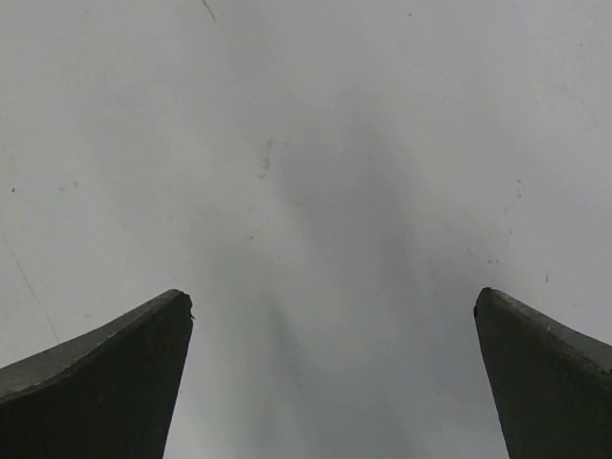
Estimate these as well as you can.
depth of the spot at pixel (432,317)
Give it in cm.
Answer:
22.0 cm
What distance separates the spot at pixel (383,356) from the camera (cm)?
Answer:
22.5 cm
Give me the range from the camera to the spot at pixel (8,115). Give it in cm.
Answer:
37.1 cm
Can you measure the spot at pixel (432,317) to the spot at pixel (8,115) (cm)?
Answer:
33.0 cm
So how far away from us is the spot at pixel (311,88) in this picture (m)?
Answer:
0.269 m
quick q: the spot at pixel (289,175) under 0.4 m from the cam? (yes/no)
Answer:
Yes
